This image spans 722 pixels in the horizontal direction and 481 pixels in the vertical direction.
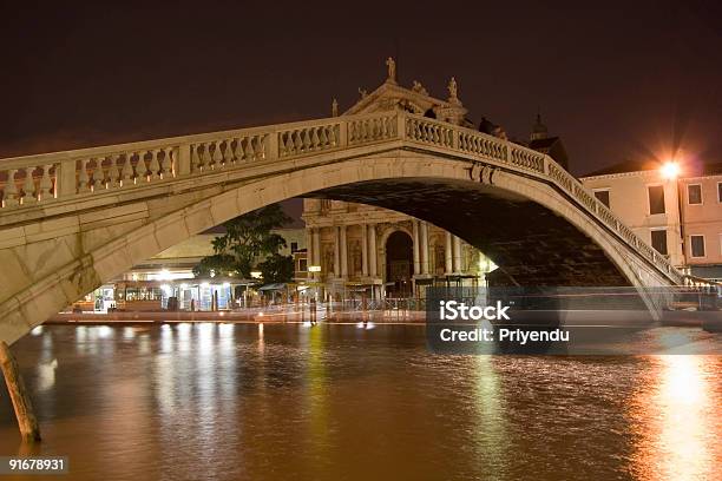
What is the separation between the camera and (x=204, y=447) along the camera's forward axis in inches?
341

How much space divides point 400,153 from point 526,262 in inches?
550

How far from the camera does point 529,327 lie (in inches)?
1068

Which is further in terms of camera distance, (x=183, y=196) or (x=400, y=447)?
(x=183, y=196)

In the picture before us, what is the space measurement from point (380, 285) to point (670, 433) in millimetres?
49877

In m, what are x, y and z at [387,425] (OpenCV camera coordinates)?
(0.35, 2.44, 9.76)

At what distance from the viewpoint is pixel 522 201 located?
2339cm

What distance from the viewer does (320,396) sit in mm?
12250

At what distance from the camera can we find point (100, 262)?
11.7 metres

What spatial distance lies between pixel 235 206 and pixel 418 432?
6559 millimetres

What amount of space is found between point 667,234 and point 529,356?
29.3 m

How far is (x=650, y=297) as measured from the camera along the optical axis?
30.5 meters

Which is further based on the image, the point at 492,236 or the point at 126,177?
the point at 492,236

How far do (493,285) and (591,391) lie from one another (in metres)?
27.2

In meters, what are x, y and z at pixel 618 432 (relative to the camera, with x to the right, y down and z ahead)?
(3.19, 2.37, 9.13)

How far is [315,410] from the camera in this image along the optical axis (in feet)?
35.9

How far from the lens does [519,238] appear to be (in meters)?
28.0

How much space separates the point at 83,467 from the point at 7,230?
429 cm

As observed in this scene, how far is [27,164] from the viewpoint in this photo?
11.1 m

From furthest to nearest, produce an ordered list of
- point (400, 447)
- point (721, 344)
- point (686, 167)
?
point (686, 167) > point (721, 344) > point (400, 447)

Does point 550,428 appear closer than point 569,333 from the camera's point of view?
Yes

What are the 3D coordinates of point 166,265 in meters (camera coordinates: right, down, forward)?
(-18.87, 2.47, 71.81)

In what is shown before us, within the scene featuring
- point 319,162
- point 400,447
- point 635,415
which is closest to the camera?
point 400,447
